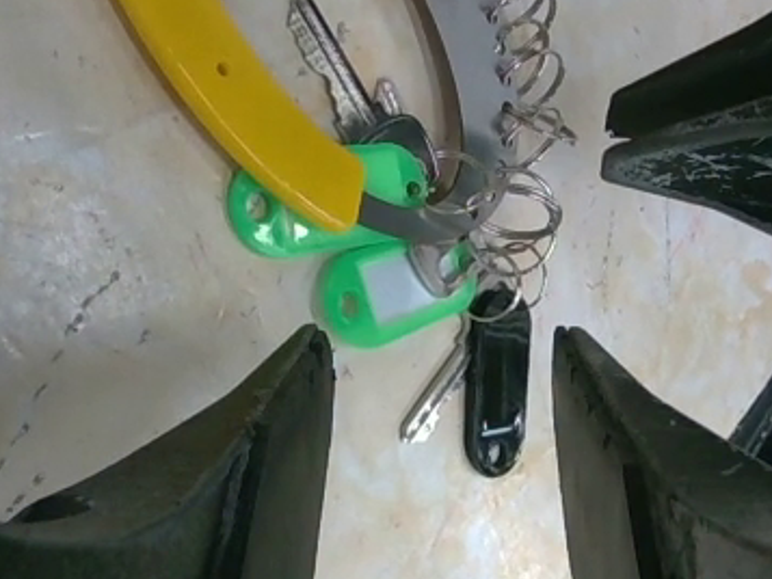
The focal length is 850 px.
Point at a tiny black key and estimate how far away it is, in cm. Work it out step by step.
Position in the image: (498, 370)
Opposite edges: (491, 476), (502, 288)
Apparent size = √((502 - 491)² + (476 - 288)²) = 188 px
Actual size ≈ 4.8 cm
Depth = focal length · actual size / apparent size = 850 · 4.8 / 188 = 21.7 cm
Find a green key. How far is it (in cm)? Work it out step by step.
Position in the image: (377, 299)
Opposite edges: (376, 245), (413, 331)
Apparent size = √((413 - 376)² + (331 - 245)²) = 94 px
Actual size ≈ 2.2 cm
Depth = focal length · actual size / apparent size = 850 · 2.2 / 94 = 19.9 cm
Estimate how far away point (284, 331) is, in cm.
17.5
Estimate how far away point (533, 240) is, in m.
0.234
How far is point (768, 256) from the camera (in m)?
0.351
